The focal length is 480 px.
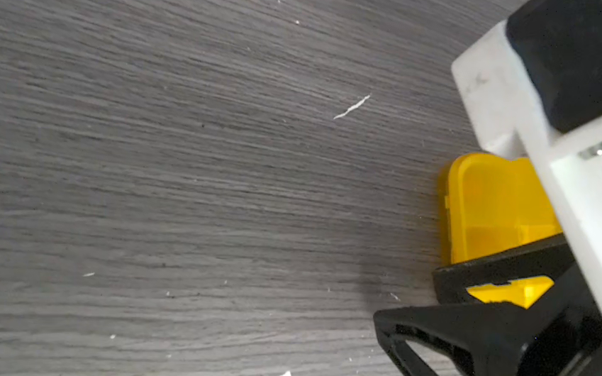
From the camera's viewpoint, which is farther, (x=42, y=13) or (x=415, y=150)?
(x=415, y=150)

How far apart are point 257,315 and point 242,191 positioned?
47mm

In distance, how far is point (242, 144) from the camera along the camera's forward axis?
0.659 ft

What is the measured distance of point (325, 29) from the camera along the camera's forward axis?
22.6 centimetres

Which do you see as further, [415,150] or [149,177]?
[415,150]

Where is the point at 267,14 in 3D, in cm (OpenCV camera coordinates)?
(-1.3, -7.2, 21.5)

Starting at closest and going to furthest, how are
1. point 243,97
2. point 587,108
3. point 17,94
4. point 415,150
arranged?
point 587,108
point 17,94
point 243,97
point 415,150

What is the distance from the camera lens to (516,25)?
0.375 feet

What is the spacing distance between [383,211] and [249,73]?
0.277ft

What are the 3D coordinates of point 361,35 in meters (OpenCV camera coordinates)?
(0.031, -0.070, 0.234)

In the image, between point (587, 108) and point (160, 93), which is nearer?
point (587, 108)

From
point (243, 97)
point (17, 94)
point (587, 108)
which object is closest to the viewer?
point (587, 108)

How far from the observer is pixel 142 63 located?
0.19 meters

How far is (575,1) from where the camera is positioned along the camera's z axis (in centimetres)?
10.7

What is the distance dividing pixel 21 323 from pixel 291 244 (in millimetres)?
97

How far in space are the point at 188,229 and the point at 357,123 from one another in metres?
0.09

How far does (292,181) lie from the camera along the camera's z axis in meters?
0.21

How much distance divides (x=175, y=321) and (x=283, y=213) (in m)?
0.06

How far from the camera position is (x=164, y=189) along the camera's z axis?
0.609ft

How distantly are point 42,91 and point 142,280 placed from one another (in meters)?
0.07

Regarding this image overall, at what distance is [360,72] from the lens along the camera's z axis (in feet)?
0.75

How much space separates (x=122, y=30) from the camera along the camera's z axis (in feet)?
0.62

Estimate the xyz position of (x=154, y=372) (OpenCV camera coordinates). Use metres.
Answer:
(-0.051, 0.062, 0.175)
